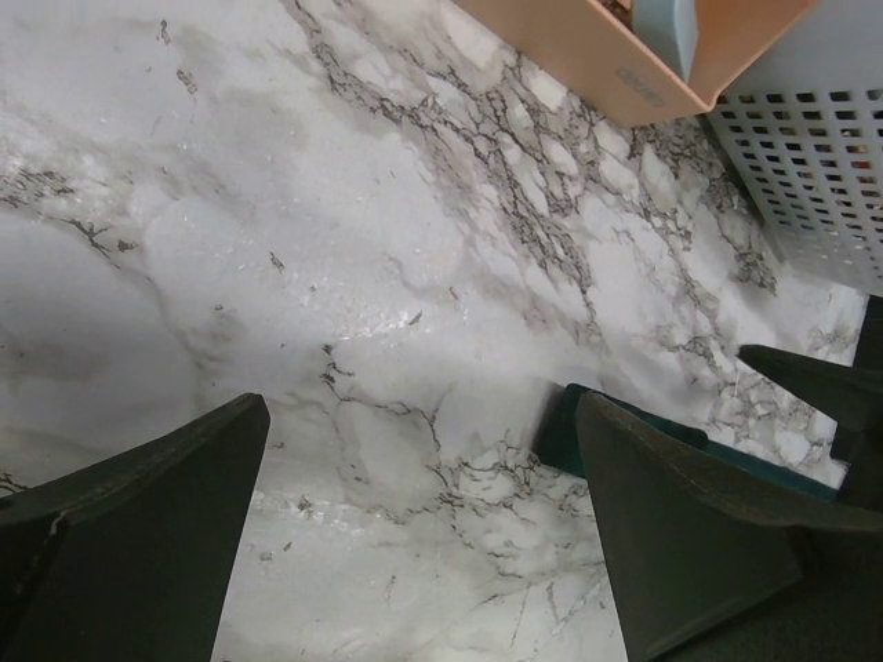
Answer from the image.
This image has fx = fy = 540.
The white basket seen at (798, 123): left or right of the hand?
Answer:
Looks like right.
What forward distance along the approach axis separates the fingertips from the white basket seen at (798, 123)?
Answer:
It's 15.2 cm.
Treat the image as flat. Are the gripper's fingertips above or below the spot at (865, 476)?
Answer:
In the image, the gripper's fingertips are above the spot at (865, 476).
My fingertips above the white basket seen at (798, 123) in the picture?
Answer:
No.
